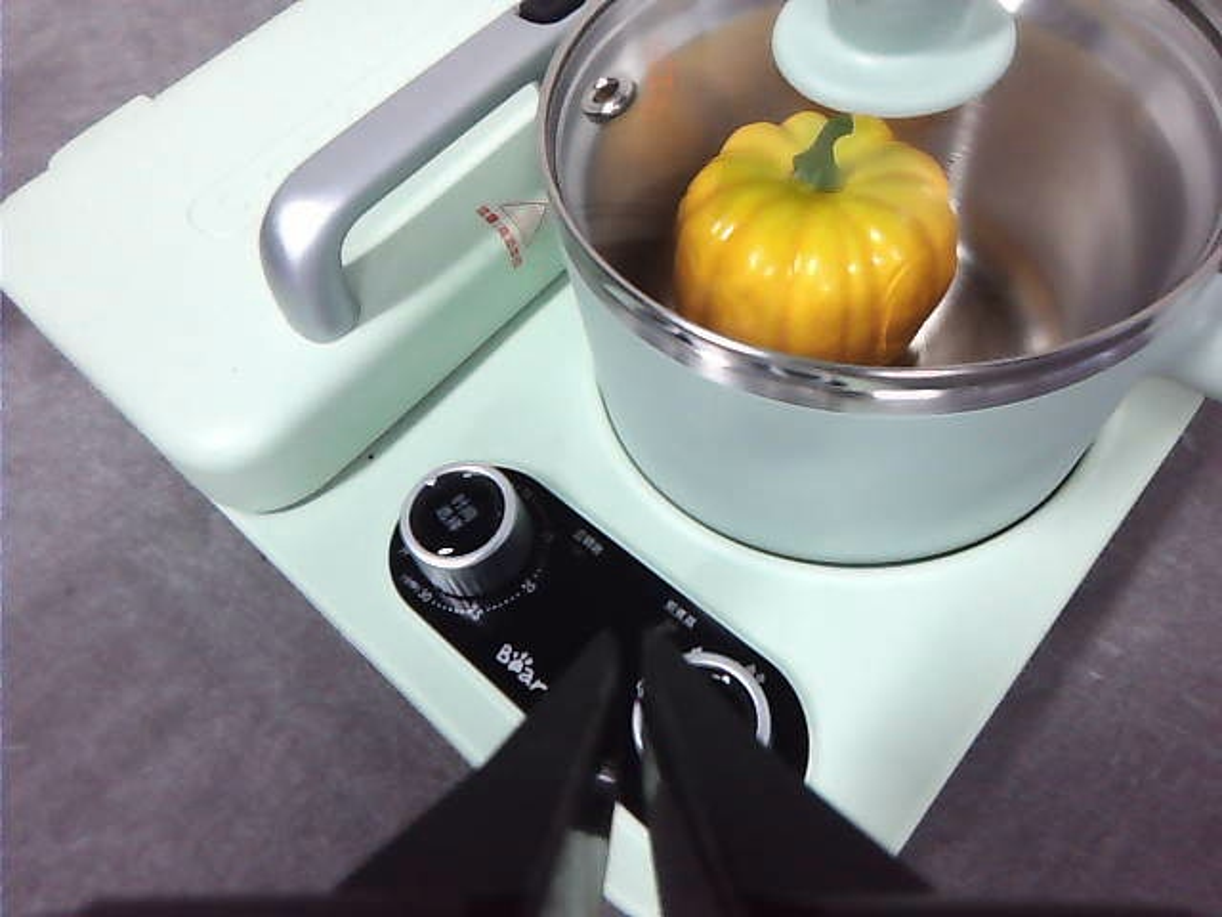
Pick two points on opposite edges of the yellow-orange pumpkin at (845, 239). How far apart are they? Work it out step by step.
Actual size: about 7.6 cm
Edges: (677, 221), (956, 251)
Size in the image = sqrt((956 - 677)^2 + (251 - 221)^2) = 281 px
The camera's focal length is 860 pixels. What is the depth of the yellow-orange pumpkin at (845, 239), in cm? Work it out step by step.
Distance = focal length * actual size / size in the image = 860 * 7.6 / 281 = 23.3 cm
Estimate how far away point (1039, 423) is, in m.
0.179
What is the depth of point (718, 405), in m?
0.189
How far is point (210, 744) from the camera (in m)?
0.289
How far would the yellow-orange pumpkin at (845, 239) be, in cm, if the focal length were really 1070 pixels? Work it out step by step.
Distance = focal length * actual size / size in the image = 1070 * 7.6 / 281 = 28.9 cm
